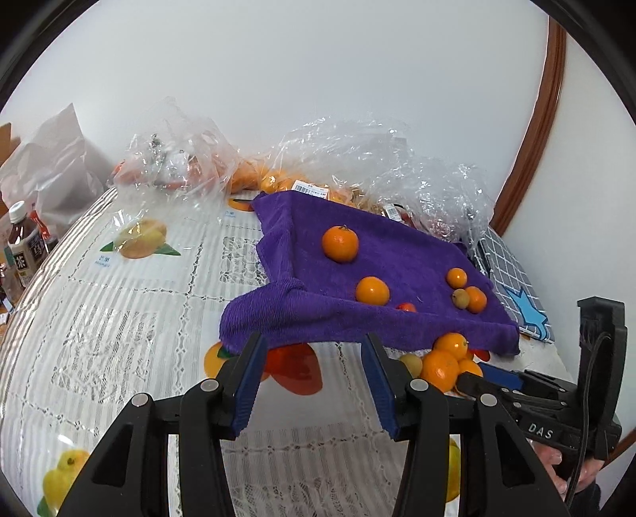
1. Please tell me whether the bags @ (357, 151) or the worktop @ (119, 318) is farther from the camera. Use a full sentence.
Between the bags @ (357, 151) and the worktop @ (119, 318), the object deeper in the scene is the bags.
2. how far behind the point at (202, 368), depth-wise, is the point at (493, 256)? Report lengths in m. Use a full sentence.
The depth of the point at (493, 256) exceeds that of the point at (202, 368) by 0.301 metres.
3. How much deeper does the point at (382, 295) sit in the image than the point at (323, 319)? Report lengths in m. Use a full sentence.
From the camera, the point at (382, 295) is more distant than the point at (323, 319) by 0.042 metres.
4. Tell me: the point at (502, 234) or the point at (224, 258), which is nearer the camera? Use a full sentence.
Looking at the point at (502, 234) and the point at (224, 258), what sits nearer the lens is the point at (224, 258).
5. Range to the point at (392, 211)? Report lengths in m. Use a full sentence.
The point at (392, 211) appears at a camera distance of 0.413 metres.
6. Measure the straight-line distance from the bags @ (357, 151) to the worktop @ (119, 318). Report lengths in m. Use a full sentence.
A string stretched from the bags @ (357, 151) to the worktop @ (119, 318) would measure 0.446 metres.
